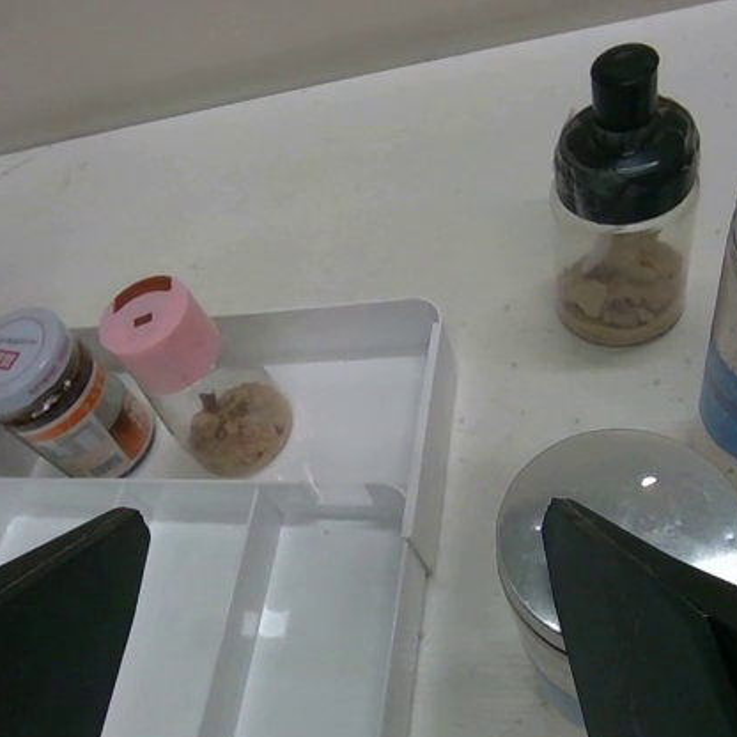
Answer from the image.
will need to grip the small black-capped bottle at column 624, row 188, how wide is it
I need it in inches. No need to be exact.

2

